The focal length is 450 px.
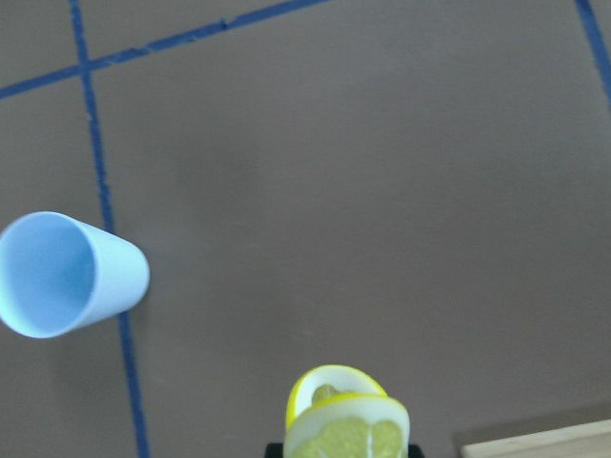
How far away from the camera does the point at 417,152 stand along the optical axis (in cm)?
33.0

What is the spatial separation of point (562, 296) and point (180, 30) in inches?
14.08

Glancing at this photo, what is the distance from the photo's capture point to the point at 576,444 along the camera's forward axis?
10.94 inches

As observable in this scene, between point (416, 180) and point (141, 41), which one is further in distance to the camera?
point (141, 41)

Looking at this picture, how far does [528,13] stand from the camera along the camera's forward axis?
32.9cm

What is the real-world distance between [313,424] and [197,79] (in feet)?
1.015

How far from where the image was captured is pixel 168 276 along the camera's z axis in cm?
34.9

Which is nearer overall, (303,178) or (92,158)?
(303,178)

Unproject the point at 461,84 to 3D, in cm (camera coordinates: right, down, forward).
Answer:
(11.6, -10.7, 33.1)

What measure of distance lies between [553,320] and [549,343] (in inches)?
0.63

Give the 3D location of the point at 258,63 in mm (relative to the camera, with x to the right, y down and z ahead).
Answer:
(-37, -133, 357)

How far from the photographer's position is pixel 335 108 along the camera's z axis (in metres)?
0.343

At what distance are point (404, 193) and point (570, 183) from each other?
4.49 inches

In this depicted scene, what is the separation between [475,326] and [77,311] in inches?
11.26

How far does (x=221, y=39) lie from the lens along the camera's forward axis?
14.37 inches

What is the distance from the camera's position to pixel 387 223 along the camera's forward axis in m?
0.328

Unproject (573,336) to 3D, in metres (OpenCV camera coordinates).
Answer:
(0.182, 0.073, 0.301)

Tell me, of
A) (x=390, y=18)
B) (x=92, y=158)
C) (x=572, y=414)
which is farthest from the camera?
(x=92, y=158)

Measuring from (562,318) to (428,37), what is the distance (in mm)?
226

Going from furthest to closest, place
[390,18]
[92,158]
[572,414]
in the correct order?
[92,158] > [390,18] > [572,414]

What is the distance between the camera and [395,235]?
1.069ft

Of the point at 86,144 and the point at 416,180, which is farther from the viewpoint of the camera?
the point at 86,144

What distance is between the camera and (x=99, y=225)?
36.3 cm
